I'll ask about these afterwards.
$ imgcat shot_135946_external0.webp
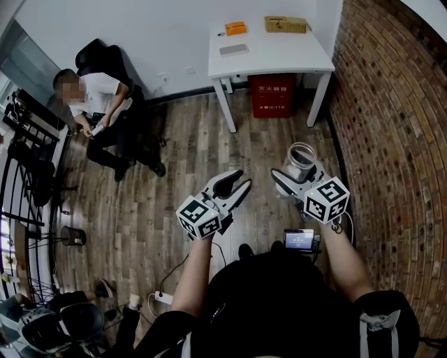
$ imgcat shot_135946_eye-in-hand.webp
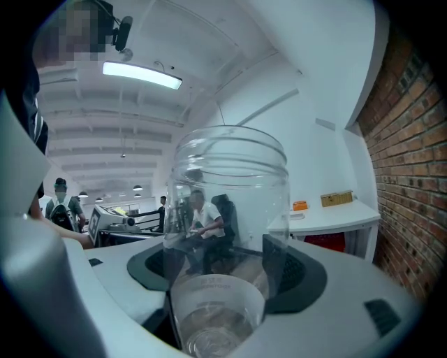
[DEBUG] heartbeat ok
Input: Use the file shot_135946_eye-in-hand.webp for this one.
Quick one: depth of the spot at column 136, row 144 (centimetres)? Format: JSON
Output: {"result_cm": 331}
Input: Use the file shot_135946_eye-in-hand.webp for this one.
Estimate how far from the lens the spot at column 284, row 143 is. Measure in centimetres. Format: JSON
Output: {"result_cm": 115}
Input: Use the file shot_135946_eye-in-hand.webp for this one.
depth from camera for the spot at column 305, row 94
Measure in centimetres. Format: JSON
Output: {"result_cm": 87}
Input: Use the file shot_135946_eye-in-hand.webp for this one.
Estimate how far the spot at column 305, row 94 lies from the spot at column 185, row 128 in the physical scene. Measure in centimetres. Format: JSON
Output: {"result_cm": 285}
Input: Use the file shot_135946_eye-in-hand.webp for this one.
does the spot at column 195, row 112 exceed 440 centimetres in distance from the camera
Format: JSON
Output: {"result": false}
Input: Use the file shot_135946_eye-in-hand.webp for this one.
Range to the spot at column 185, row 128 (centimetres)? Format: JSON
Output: {"result_cm": 276}
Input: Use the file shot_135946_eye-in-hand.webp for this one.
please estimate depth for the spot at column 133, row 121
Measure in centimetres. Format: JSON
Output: {"result_cm": 218}
